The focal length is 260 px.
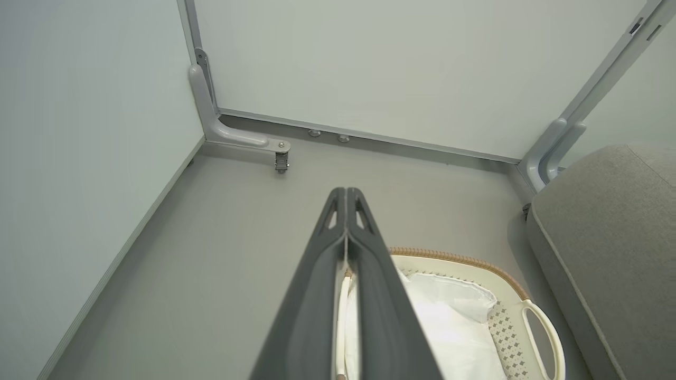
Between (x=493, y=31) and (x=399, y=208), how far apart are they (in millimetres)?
449

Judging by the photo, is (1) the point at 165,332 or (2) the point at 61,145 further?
(1) the point at 165,332

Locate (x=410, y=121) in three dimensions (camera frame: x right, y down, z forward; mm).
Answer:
(199, -168, 712)

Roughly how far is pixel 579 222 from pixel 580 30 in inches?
16.43

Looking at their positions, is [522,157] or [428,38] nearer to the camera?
[428,38]

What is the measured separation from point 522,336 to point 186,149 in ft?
2.30

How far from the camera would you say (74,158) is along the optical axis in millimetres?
299

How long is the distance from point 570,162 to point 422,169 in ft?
1.52

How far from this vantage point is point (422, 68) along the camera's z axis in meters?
0.61

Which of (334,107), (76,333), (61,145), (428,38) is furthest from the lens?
(334,107)

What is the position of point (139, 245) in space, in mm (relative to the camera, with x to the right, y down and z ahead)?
(-393, 126, 501)

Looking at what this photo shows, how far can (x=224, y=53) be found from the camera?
0.61 meters

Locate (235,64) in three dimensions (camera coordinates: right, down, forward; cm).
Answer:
(-25.0, -28.9, 62.5)

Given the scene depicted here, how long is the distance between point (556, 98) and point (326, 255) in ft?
2.73

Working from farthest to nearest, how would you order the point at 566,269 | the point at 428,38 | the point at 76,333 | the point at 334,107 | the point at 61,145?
the point at 334,107 → the point at 428,38 → the point at 566,269 → the point at 76,333 → the point at 61,145

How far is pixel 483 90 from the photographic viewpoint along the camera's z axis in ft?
2.10

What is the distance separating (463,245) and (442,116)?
338mm

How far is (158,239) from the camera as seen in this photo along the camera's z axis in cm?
51.6

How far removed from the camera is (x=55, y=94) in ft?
0.86

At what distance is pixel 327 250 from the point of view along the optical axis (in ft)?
0.24

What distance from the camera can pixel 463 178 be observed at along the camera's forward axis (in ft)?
2.60

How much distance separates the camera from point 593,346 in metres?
0.41

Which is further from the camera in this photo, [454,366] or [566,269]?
[566,269]
